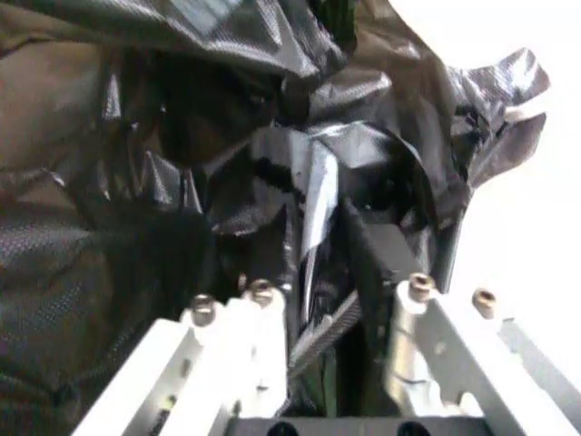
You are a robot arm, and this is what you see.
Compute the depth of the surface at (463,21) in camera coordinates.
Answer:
Roughly 20.3 cm.
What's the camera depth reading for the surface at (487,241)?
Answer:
Roughly 23.2 cm.
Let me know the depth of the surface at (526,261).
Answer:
Roughly 22.9 cm.
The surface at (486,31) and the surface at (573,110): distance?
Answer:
Roughly 7.2 cm.
